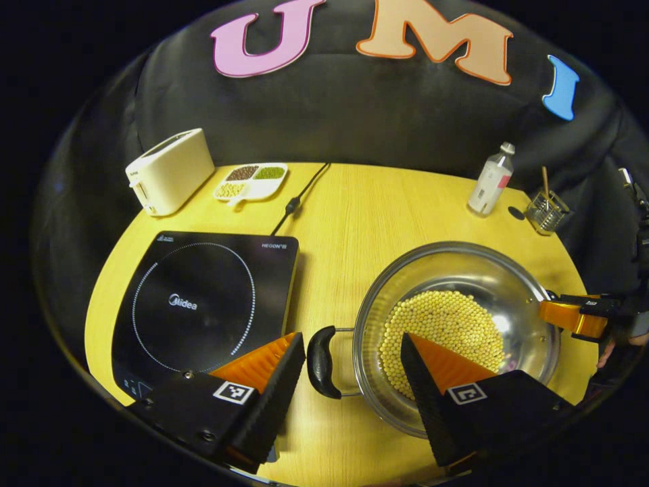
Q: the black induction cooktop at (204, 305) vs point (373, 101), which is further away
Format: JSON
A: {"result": "point (373, 101)"}
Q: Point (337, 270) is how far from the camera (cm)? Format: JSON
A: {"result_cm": 30.2}
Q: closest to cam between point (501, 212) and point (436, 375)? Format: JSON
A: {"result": "point (436, 375)"}
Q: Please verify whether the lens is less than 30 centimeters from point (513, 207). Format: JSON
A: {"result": false}
